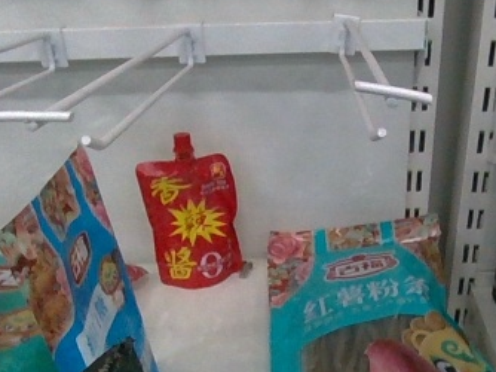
The range from the camera to the red pouch located at column 190, row 203 is 635 mm.
A gripper closing on the red pouch located at column 190, row 203 needs an opening of about 94 mm.
